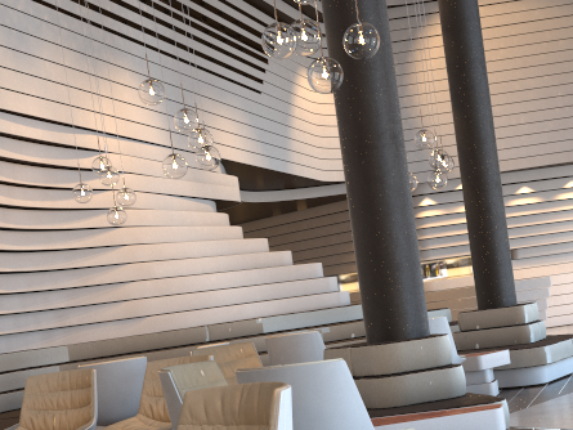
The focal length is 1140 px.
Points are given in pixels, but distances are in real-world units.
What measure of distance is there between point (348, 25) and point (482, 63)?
14.9 ft

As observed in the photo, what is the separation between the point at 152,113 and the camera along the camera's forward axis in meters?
12.2

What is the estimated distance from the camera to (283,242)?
21524 millimetres

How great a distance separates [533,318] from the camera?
1062 centimetres

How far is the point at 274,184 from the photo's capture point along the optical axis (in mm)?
17790

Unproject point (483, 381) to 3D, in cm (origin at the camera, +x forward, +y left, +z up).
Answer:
(943, -166, -140)

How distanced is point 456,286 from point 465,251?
623 mm

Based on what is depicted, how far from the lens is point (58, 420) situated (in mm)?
7398

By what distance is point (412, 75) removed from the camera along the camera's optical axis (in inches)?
743

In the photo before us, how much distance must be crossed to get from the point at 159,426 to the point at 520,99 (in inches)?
511

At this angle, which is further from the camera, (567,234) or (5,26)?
(567,234)

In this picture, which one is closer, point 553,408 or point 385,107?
point 385,107

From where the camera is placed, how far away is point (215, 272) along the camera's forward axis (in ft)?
39.4

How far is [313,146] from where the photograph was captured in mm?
18025

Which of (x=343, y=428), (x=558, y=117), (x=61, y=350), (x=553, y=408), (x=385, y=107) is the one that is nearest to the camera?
(x=343, y=428)

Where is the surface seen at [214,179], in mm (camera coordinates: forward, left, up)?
(13662, 856, 411)

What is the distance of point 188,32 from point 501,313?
5.41 metres

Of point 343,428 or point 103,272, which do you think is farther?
point 103,272

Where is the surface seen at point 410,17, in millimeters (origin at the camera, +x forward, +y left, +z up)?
(18906, -2021, 3196)

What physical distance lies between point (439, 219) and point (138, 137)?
853 cm

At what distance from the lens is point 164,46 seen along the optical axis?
12831mm

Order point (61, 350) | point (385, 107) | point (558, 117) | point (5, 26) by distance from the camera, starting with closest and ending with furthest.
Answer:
point (385, 107), point (5, 26), point (61, 350), point (558, 117)

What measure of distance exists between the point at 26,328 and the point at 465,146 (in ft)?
14.6
